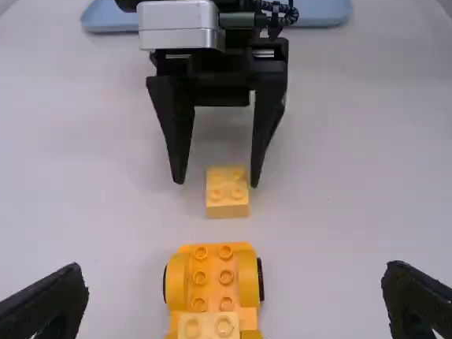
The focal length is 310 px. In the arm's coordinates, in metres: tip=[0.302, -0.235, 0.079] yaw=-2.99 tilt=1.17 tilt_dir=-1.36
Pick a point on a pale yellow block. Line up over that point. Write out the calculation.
Pale yellow block: at (208, 334)
Spot straight below the gripper: (255, 338)
Error right in the image ~ -0.024 m
Error up in the image ~ 0.002 m
Image right, in the arm's axes = (cos(yaw), sin(yaw)) = (cos(-2.99), sin(-2.99)) = (-0.989, -0.151)
Image up, in the arm's axes = (-sin(yaw), cos(yaw)) = (0.151, -0.989)
Move = error right * image right + error up * image up = -0.024 * (-0.989, -0.151) + 0.002 * (0.151, -0.989) = (0.024, 0.002) m
Target = tip + move = (0.302, -0.235) + (0.024, 0.002) = (0.326, -0.233) m
Length of the move = sqrt(0.024**2 + 0.002**2) = 0.024 m
Lined up already (within 0.02 m)? 0.024 >= 0.02, so no
